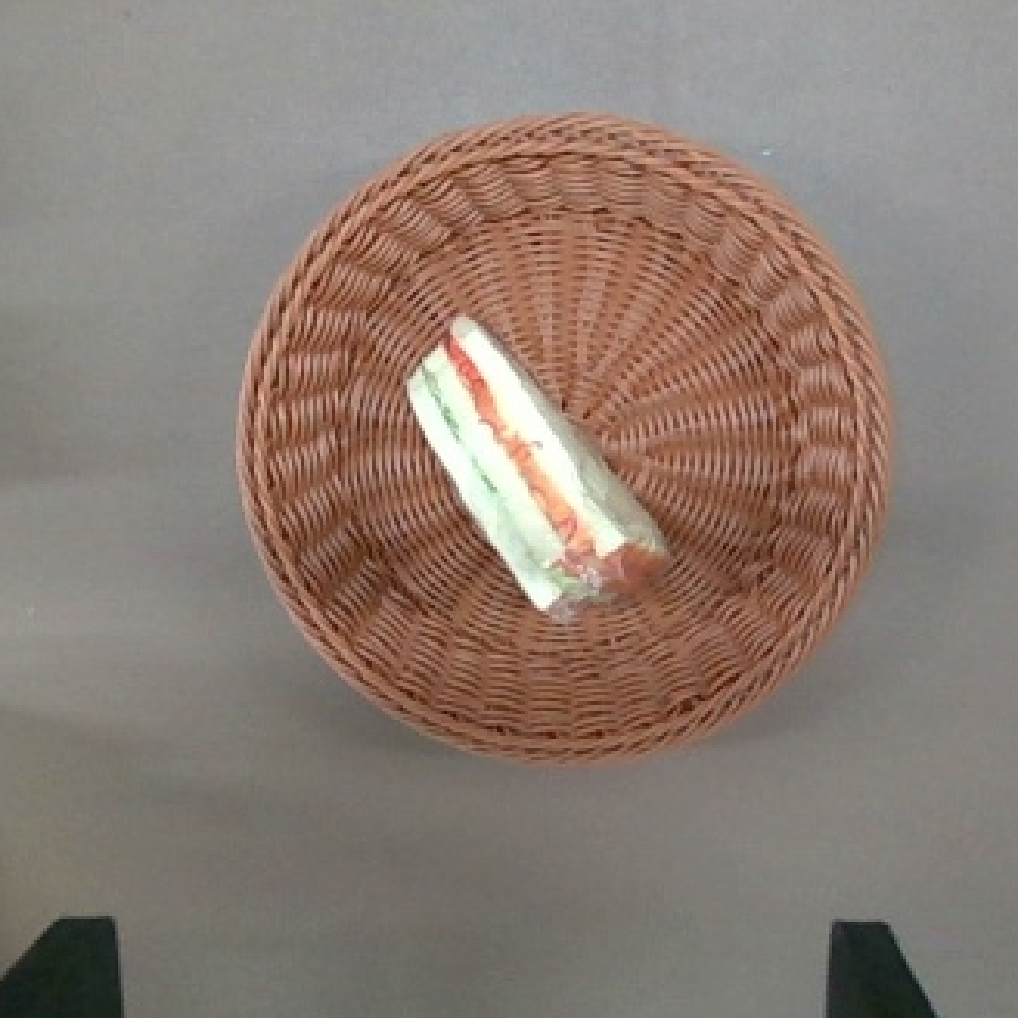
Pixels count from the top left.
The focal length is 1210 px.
Which is narrower when measured in real life, the sandwich or the basket at (318, 507)?
[A] the basket
[B] the sandwich
[B] the sandwich
what move in the camera's directions, left/right, up/down and forward/back, gets the basket at (318, 507) to where the sandwich at (535, 467) is?
[A] 4.2 inches left / 0.5 inches up / 3.1 inches back
[B] 4.2 inches right / 0.5 inches up / 3.1 inches back
[B] 4.2 inches right / 0.5 inches up / 3.1 inches back
